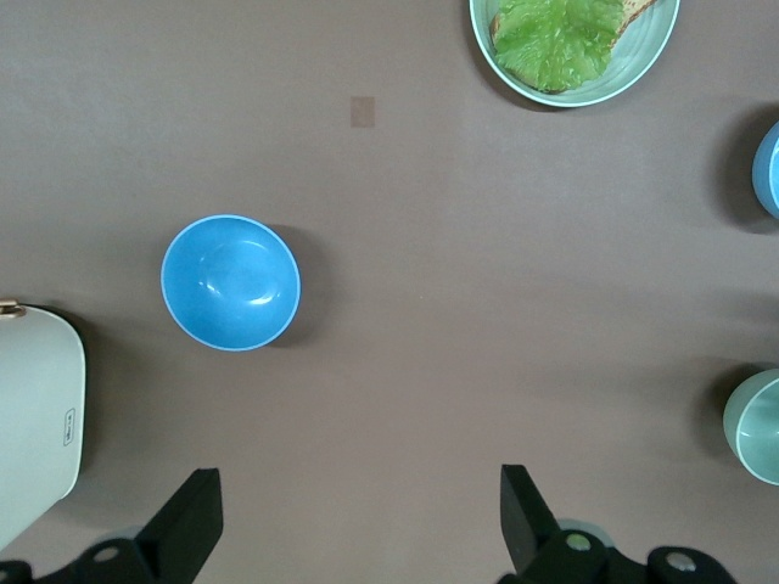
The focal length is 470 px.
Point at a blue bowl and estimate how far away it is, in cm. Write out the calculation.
Location: (229, 284)
Edge pixels: (161, 283), (300, 283)
Size in the image = 300 - 161 = 139 px
Physical size ≈ 13.4 cm
Distance from the camera = focal length * physical size / size in the image = 470 * 13.4 / 139 = 45.3 cm
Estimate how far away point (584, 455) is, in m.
0.560
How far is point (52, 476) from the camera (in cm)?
48.6
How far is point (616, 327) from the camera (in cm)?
52.6
